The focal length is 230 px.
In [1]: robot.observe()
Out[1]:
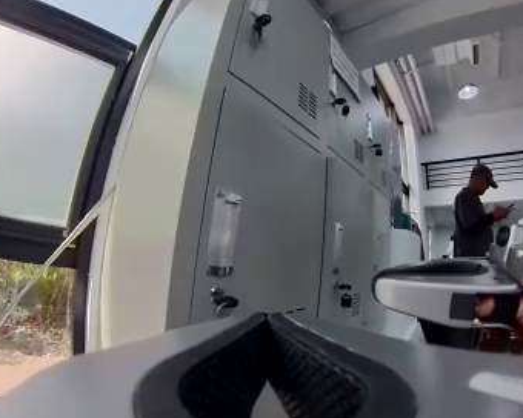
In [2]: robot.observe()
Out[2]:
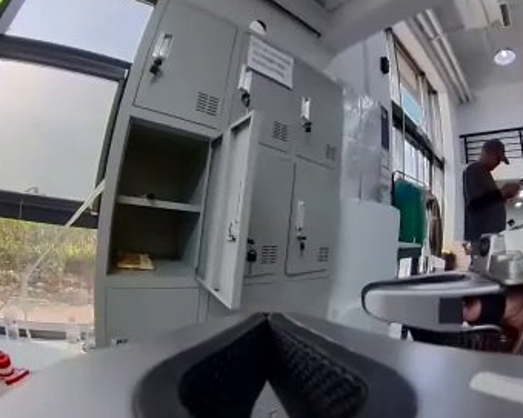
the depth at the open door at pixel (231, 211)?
about 20.6 inches
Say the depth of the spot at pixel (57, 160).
about 39.6 inches
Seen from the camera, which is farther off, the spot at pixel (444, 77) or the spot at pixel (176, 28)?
the spot at pixel (444, 77)
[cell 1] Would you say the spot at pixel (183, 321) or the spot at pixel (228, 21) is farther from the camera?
the spot at pixel (228, 21)
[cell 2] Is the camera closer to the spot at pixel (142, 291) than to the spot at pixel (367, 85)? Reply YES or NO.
YES
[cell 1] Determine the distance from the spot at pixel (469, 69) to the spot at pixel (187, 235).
about 290.7 inches
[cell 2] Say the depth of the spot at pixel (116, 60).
about 42.3 inches
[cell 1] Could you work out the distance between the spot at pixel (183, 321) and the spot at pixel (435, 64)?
about 274.3 inches
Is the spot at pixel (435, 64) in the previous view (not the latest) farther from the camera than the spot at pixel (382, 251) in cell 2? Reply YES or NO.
YES
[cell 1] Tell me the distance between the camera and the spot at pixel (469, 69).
about 158.4 inches
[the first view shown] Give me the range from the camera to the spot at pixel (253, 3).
about 14.0 inches
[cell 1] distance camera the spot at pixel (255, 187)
about 13.2 inches
